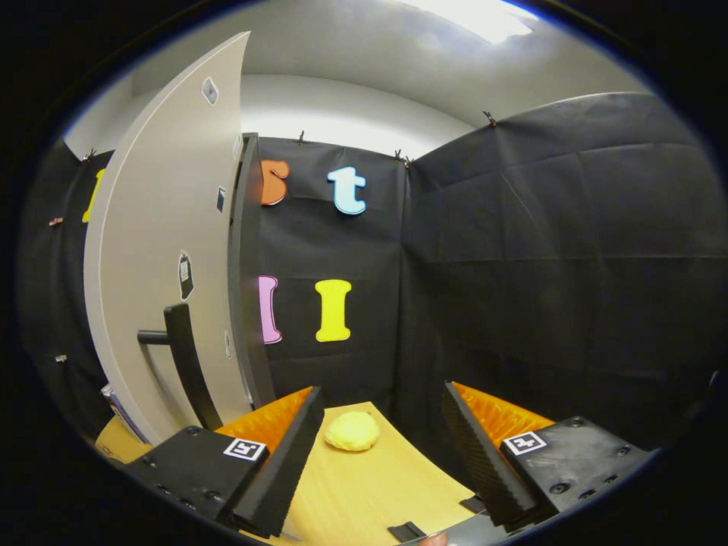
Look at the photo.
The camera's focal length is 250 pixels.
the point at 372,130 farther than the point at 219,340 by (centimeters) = 80.6
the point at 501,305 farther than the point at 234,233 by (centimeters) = 25.6
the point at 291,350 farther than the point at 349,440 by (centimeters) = 37.9
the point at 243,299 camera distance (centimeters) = 38.9
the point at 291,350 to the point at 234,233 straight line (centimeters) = 67.5
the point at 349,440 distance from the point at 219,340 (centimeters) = 48.9
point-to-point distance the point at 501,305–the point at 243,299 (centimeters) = 65.9
